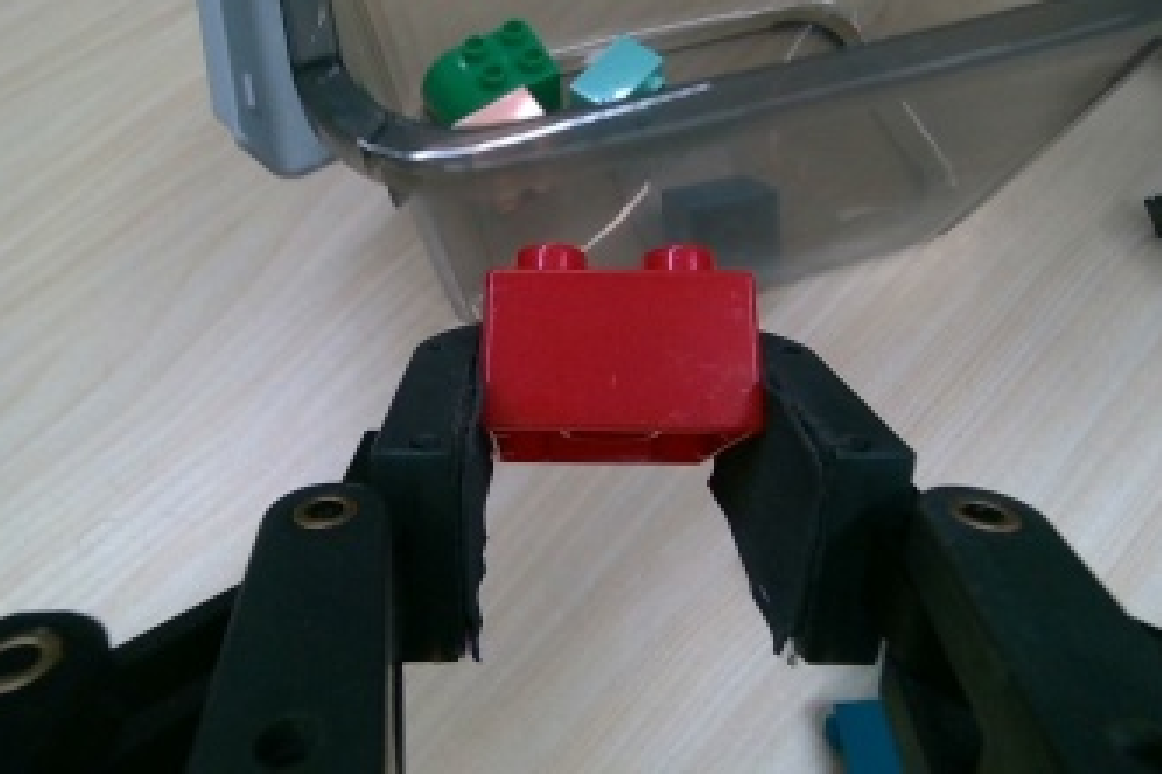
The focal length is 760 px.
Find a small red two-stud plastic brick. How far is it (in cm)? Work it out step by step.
Position in the image: (621, 372)
Endpoints: (484, 353), (757, 353)
Span in the image = 757 - 484 = 273 px
Actual span ~ 3.3 cm
Distance = focal length * actual span / span in the image = 760 * 3.3 / 273 = 9.2 cm
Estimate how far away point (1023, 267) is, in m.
0.276
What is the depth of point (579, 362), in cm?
9.2
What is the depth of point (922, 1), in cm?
33.0
